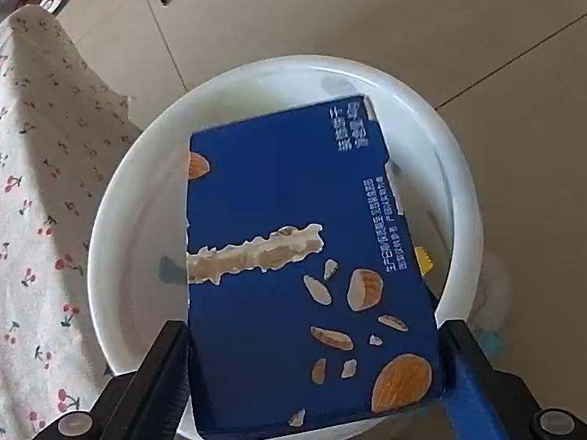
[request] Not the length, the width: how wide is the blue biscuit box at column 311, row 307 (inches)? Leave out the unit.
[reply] 2.2
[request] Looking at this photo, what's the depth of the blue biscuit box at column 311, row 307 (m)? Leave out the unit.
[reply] 0.109
